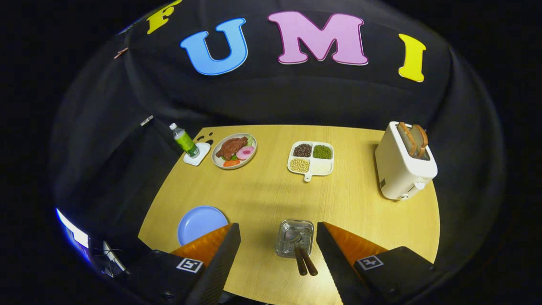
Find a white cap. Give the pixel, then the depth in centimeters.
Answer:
(173, 126), 60.8 centimeters

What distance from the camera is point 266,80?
622 millimetres

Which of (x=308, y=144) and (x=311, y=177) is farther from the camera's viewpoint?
(x=308, y=144)

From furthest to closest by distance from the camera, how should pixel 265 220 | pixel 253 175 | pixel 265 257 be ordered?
1. pixel 253 175
2. pixel 265 220
3. pixel 265 257

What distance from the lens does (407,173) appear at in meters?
0.247

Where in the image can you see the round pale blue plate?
(201,223)

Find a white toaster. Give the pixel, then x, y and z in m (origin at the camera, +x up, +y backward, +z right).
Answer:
(404, 162), at (-0.017, -0.257, 0.295)

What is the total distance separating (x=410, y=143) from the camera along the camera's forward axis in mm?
259

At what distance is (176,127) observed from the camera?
0.622m

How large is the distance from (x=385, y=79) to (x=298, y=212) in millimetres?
660

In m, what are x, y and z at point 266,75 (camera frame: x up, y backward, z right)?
(0.381, -0.597, -0.022)

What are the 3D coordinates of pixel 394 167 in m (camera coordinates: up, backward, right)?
(-0.033, -0.299, 0.305)

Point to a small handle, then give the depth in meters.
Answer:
(308, 177), 0.481 meters

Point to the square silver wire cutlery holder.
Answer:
(295, 238)

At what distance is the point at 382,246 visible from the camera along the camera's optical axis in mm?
262

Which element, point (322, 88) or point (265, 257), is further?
point (322, 88)

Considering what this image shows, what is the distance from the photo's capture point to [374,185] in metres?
0.404

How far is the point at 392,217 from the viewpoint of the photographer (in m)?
0.311

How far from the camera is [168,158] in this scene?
1.011 metres

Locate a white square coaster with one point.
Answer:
[197,154]

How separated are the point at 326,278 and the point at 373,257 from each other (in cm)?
34.6

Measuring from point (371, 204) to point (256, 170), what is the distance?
0.415m

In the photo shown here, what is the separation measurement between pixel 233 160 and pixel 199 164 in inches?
7.58
